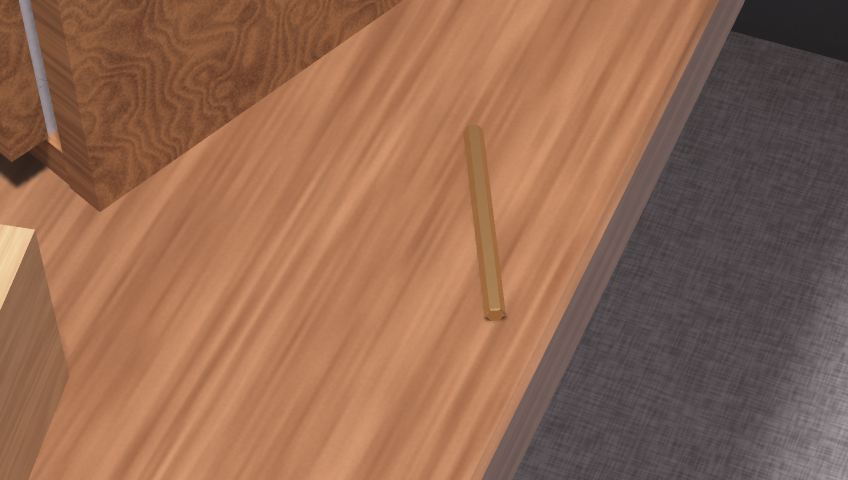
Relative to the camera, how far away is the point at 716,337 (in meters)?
1.45

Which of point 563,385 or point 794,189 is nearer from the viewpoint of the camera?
point 563,385

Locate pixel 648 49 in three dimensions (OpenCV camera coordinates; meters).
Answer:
(0.061, -0.052, 0.630)

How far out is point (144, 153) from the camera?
59.7cm

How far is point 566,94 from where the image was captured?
620 millimetres

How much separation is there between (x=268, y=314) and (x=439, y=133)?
0.242 ft

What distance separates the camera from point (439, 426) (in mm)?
550

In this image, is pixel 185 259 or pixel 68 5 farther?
pixel 185 259

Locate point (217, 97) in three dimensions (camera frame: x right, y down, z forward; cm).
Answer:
(-5.4, -3.7, 60.7)

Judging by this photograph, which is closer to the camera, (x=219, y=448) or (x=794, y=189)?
(x=219, y=448)

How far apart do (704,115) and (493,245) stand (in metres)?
1.01

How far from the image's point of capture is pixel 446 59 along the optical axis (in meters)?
0.63

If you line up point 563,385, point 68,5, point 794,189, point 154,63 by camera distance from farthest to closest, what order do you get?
point 794,189 > point 563,385 > point 154,63 > point 68,5

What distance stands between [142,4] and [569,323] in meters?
0.13

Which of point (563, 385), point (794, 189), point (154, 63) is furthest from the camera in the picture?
point (794, 189)

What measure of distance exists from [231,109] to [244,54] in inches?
0.67

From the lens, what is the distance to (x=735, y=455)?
54.77 inches

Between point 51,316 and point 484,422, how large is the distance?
10.5 centimetres

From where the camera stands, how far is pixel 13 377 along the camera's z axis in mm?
521

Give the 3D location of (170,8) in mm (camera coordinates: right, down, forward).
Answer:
(-63, -57, 573)

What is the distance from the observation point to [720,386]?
4.676ft

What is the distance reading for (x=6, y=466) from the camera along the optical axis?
526 millimetres

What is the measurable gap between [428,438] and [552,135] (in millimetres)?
103
